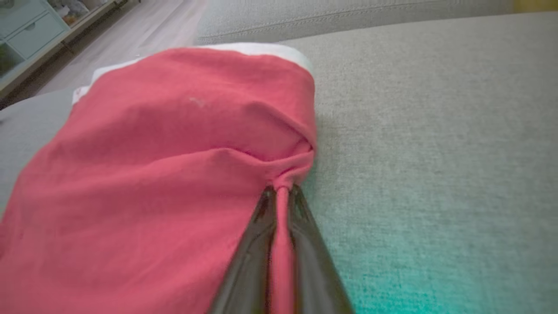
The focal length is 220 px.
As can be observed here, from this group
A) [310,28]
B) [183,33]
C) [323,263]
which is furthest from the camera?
[183,33]

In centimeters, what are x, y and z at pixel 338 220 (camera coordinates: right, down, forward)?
(2.6, 2.0, 9.6)

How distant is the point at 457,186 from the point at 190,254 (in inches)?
4.59

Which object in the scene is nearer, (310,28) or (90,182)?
(90,182)

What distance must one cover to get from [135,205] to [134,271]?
1.03 inches

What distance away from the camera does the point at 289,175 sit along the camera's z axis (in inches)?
3.64

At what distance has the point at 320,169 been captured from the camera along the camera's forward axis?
11.2cm

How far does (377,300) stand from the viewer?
0.077 m

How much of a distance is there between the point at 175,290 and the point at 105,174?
6.2 cm

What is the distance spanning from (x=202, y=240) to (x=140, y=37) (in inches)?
80.19

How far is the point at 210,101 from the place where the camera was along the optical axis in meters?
0.090

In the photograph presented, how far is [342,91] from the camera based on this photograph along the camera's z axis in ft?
0.472

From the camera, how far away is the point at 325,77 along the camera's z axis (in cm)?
15.8

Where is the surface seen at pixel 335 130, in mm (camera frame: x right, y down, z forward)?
(32, -26, 125)

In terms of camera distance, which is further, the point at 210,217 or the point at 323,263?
the point at 210,217

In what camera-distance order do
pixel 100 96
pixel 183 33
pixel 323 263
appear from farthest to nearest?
pixel 183 33
pixel 100 96
pixel 323 263

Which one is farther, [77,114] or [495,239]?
[77,114]

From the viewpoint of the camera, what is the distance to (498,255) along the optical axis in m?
0.076

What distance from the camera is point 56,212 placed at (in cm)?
8.7

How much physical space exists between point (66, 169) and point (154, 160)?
43 millimetres

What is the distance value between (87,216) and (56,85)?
211.4 cm

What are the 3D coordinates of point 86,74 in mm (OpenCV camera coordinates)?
(-1296, -676, 1394)

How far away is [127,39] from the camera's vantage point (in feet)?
5.246
